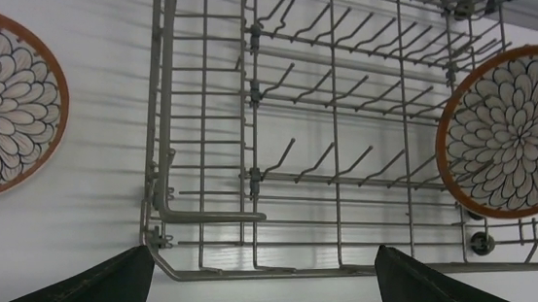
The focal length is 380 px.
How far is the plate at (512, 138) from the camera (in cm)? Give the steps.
True size ≈ 20.3 cm
Edge pixels: (511, 50), (511, 218)
Apparent size = 218 − 50 = 168 px
Depth = focal length × true size / apparent size = 380 × 20.3 / 168 = 45.9 cm
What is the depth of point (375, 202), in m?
0.515
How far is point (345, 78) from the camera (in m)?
0.522
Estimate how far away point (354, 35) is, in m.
0.532
